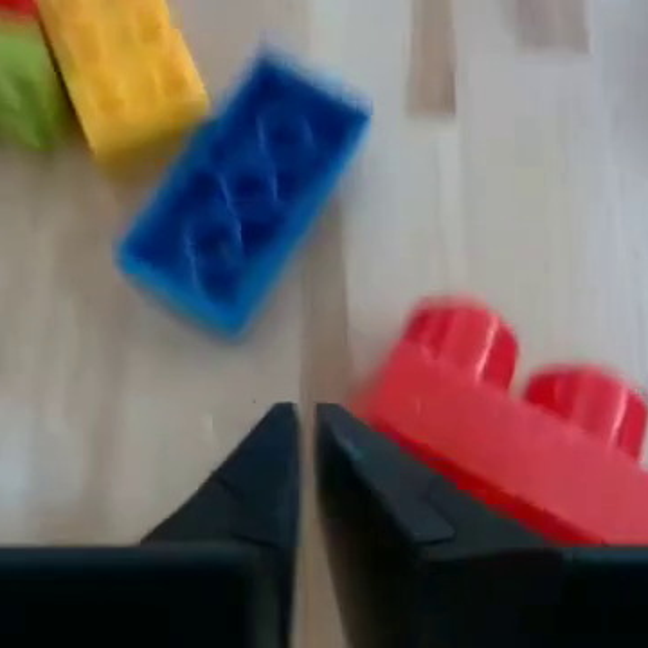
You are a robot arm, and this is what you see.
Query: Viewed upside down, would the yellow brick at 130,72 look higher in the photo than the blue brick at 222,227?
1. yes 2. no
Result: 2
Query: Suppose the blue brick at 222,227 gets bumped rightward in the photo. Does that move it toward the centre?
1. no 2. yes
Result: 2
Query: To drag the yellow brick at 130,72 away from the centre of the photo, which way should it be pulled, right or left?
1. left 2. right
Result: 1
